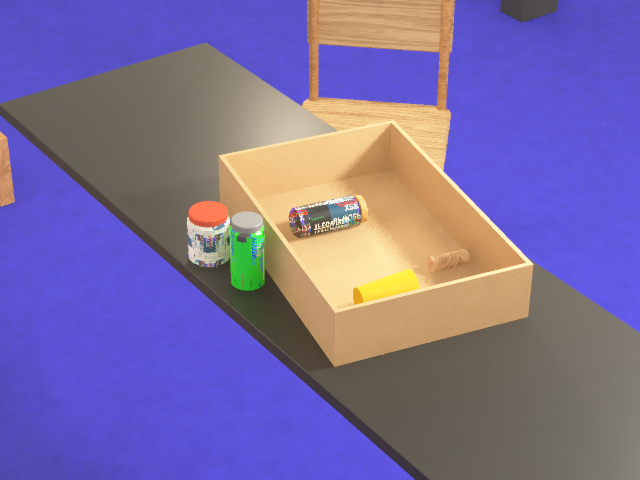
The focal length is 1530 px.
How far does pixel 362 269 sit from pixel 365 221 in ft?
0.516

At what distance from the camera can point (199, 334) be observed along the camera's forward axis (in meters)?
4.326

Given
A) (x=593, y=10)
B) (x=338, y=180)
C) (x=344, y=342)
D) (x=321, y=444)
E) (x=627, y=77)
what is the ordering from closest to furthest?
(x=344, y=342) < (x=338, y=180) < (x=321, y=444) < (x=627, y=77) < (x=593, y=10)

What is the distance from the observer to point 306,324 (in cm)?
285.6

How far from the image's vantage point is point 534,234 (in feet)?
15.676

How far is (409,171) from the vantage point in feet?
10.643

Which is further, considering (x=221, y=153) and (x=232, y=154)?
(x=221, y=153)

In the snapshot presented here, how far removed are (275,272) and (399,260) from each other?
25.8 cm

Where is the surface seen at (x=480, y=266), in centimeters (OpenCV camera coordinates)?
(31.7, 5.2, 301.8)

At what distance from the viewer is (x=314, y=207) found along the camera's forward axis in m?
3.091

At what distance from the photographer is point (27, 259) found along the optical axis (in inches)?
182.57

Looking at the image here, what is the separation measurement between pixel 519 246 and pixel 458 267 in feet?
5.673

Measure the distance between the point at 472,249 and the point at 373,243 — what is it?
0.668ft

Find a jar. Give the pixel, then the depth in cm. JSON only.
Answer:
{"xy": [247, 251], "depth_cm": 289.9}

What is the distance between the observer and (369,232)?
10.268 feet

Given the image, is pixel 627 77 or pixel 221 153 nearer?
pixel 221 153

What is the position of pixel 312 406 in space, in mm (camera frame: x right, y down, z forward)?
(-20, 442, 4063)

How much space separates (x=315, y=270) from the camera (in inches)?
118.59
